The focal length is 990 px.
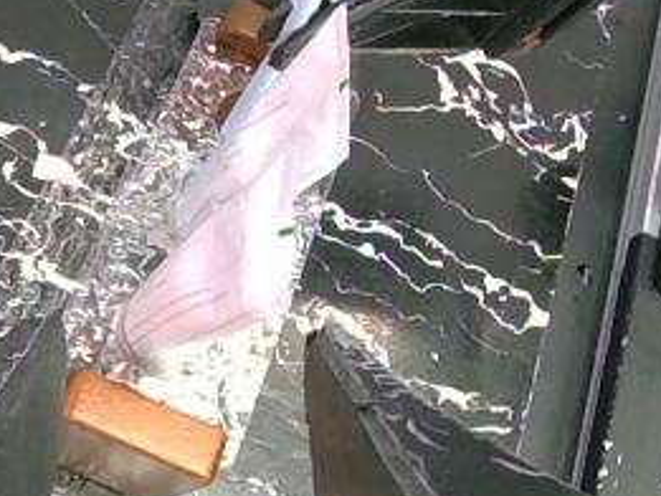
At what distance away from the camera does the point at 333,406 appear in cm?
12.2

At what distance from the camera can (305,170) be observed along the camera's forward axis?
10.94 inches

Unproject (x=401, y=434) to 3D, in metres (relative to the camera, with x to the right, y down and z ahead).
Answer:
(0.007, 0.018, 0.100)

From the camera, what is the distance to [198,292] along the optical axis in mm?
286

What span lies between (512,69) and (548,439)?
8.05 inches

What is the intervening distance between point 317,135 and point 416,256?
22.7cm

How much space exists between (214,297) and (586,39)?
0.39 m

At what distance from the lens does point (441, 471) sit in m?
0.09

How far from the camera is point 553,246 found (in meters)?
0.54

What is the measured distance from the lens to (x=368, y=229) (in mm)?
494

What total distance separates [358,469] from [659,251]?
0.49m

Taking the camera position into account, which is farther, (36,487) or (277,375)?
(277,375)

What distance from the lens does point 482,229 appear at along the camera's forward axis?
0.52m

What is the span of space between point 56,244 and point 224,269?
0.17 m

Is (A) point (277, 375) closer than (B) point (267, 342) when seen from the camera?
No

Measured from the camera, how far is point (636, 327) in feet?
1.77

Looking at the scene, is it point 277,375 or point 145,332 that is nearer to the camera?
point 145,332

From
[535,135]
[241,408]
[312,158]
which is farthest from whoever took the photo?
[535,135]

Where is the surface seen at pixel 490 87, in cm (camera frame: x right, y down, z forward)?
(8.6, -8.9, 55.9)

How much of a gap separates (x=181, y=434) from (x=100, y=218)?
13.8 centimetres

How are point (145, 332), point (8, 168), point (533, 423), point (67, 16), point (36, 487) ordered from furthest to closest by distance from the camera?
point (533, 423)
point (67, 16)
point (8, 168)
point (145, 332)
point (36, 487)

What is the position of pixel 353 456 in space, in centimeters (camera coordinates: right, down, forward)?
(0.2, 2.2, 10.6)

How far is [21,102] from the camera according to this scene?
438mm
